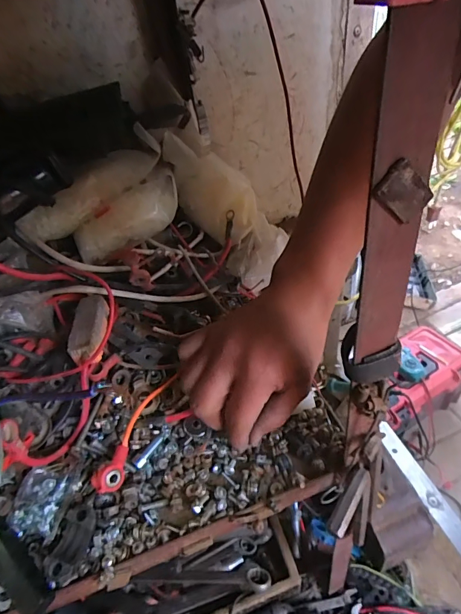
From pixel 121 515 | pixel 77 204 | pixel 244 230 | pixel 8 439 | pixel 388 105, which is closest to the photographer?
pixel 388 105

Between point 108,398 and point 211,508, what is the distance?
0.379 feet

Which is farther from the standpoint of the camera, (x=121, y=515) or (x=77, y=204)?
(x=77, y=204)

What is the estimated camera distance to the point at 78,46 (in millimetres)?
386

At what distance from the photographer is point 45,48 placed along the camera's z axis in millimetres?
378

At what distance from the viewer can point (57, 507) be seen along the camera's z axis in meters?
0.274

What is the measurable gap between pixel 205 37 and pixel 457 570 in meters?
0.791

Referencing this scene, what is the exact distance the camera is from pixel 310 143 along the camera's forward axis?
53.5 centimetres

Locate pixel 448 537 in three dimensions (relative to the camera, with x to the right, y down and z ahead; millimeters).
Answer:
(341, 361, 606)

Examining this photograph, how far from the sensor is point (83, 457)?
29.5 centimetres

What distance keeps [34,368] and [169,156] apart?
0.221m

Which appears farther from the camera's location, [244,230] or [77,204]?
[244,230]

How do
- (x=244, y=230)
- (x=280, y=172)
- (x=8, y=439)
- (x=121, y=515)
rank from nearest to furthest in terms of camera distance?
(x=8, y=439), (x=121, y=515), (x=244, y=230), (x=280, y=172)

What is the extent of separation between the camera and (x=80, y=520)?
258 mm

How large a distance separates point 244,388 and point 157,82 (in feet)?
1.102

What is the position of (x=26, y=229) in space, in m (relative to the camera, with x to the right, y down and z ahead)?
(-0.174, -0.066, 0.329)

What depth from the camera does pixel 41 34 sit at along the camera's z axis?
371 mm

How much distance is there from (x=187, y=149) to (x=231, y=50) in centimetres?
15.9

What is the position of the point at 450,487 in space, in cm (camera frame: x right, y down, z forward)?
(52.0, 42.6, 91.5)

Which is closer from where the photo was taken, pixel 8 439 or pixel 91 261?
pixel 8 439

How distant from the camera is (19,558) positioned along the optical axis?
24.9 cm

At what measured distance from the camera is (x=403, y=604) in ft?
1.780

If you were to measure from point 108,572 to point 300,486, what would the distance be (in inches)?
5.41
